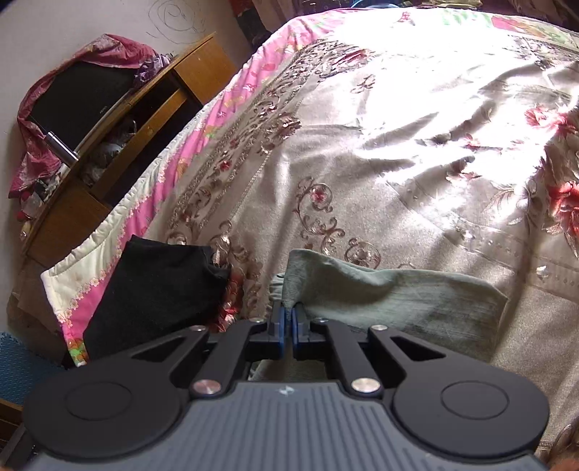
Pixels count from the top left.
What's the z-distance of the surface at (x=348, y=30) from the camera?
~65.2 cm
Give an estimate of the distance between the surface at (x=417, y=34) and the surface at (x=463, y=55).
~18.9 cm
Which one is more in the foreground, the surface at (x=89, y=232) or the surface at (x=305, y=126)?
the surface at (x=305, y=126)
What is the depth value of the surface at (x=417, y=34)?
~48.7 cm
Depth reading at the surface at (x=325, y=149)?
~36.9 cm
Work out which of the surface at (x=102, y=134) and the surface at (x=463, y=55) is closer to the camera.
the surface at (x=463, y=55)
